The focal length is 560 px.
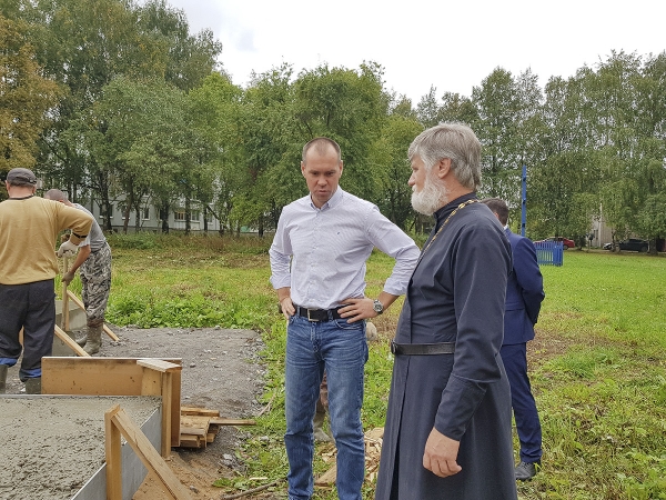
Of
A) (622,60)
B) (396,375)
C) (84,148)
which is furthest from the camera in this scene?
(622,60)

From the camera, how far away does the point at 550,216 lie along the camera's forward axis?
42.7m

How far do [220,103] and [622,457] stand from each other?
1337 inches

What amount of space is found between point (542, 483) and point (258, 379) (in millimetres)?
3657

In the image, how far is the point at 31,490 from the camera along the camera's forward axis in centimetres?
273

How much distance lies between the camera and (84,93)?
33.5 metres

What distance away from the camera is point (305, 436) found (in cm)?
343

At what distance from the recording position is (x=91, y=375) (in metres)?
4.12

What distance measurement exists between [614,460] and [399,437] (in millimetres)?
3063

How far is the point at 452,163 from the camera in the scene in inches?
87.1

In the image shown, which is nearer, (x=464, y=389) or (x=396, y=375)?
(x=464, y=389)

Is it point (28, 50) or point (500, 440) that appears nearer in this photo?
point (500, 440)

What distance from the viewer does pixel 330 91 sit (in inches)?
1025

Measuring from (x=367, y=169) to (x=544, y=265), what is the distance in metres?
9.69

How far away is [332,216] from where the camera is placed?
3.38 meters

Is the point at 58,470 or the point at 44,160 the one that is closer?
the point at 58,470

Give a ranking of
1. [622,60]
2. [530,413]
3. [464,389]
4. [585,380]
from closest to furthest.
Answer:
[464,389], [530,413], [585,380], [622,60]

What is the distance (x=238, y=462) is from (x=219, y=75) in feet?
119

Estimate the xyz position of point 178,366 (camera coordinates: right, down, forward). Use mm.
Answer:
(-1072, 803, 3896)

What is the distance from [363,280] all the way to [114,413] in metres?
1.55

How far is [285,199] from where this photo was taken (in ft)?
84.4

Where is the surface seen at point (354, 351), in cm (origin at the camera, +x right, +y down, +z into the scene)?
(12, 59, 324)

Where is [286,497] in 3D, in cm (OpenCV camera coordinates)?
(-32, 172, 392)
